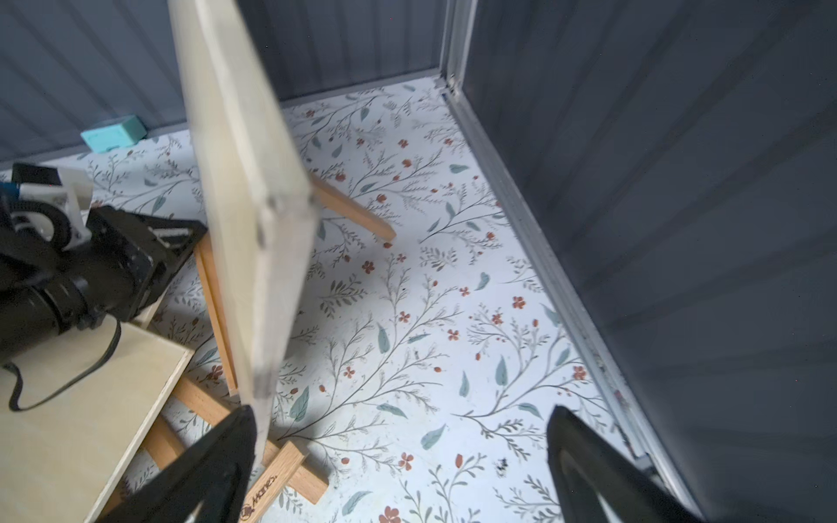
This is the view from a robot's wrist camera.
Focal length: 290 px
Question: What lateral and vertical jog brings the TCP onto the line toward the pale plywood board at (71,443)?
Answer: 28.7 cm left, then 15.7 cm down

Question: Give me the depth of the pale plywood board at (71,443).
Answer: 25.0 cm

